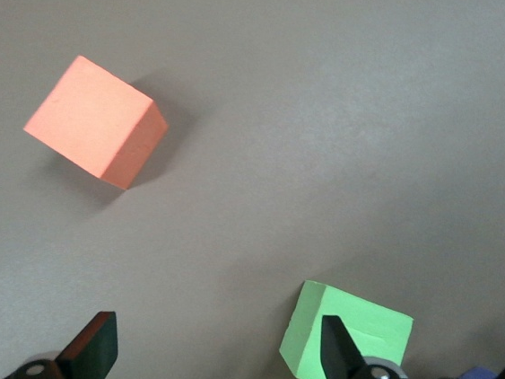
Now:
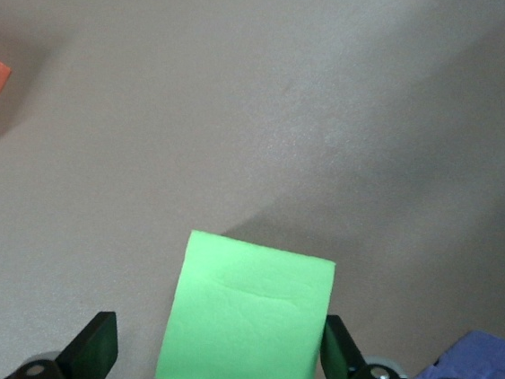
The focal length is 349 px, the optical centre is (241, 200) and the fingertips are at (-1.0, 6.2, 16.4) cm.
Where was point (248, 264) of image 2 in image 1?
[359, 312]
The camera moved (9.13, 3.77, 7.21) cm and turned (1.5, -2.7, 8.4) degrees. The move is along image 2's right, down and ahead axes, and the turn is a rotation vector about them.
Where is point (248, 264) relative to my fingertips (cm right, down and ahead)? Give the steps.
Same point in image 1: (359, 312)
Lens distortion: small
With the camera's turn undone = (359, 312) rotated by (-1.5, 2.7, -8.4) degrees = (395, 304)
Shift in x = 395 - 248 = 147 px
Pixels from centre = 395 - 241 = 154 px
Depth = (focal length * move right - pixels from centre * move ahead) / shift = (349 * 9.13 - 154 * 7.21) / 147 = (3186.37 - 1110.34) / 147 = 2076.03 / 147 = 14.1 cm
Right of the camera = (x - centre x) * depth / focal length = (248 - 241) * 14.1 / 349 = 0.3 cm
Down from the camera = (y - centre y) * depth / focal length = (264 - 200) * 14.1 / 349 = 2.6 cm
Offset = (right, down, depth) - fingertips = (0.3, 2.6, 14.1) - (-1.0, 6.2, 16.4) = (1.3, -3.6, -2.3) cm
Between the fingers? no
